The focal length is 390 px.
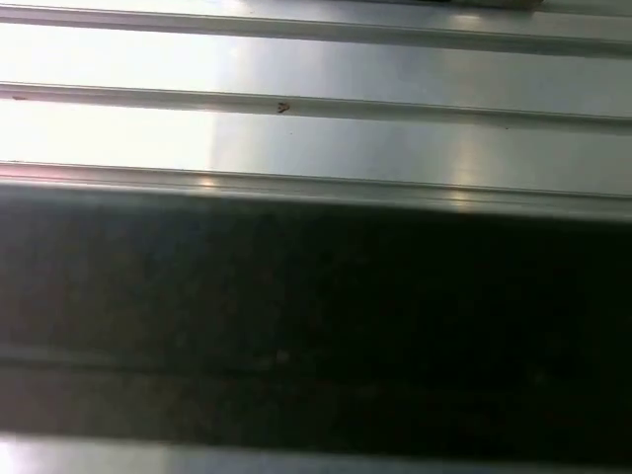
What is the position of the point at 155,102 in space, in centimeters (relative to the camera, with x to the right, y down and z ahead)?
(-8.0, -7.0, 19.6)

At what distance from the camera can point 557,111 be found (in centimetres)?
19.4

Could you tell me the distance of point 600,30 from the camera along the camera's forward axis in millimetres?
196

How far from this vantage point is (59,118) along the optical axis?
0.20 metres

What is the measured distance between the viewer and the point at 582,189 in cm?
19.5

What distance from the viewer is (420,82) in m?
0.20

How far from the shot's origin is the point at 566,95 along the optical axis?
194 mm

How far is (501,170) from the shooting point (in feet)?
0.64

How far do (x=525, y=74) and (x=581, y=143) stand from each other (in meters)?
0.04

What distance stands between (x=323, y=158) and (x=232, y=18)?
8.5 cm

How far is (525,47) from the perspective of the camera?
19.6 centimetres

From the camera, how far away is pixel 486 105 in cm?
19.5

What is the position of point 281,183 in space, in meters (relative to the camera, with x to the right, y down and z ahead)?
(-0.016, -0.029, 0.196)

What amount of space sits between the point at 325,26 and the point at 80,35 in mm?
124

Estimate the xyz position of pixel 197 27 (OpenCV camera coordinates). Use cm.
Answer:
(-5.9, -10.9, 19.7)

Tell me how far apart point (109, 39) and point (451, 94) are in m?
0.17

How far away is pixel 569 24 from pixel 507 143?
6.8 centimetres

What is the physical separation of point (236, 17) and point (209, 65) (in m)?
0.03
